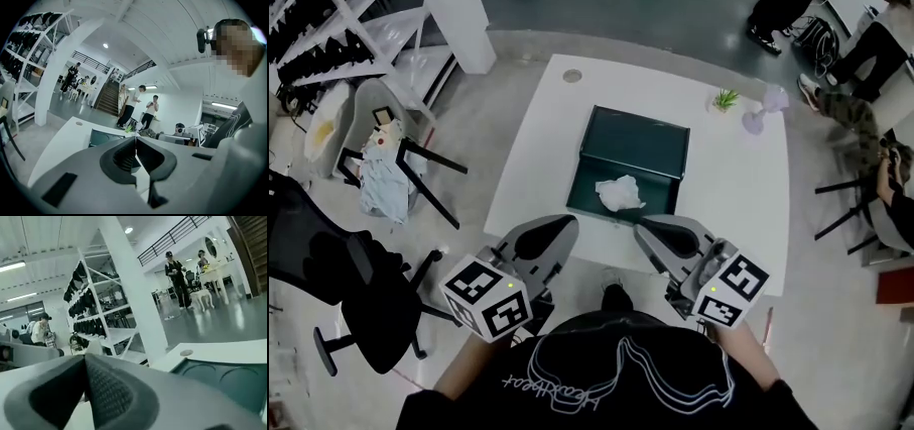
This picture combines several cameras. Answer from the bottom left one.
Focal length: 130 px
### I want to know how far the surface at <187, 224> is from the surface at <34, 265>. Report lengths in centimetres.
711

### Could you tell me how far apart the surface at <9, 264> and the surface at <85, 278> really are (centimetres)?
163

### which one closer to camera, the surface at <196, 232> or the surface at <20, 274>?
surface at <20, 274>

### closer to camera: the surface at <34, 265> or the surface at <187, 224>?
surface at <34, 265>

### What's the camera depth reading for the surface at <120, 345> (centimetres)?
255

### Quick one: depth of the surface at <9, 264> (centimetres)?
145

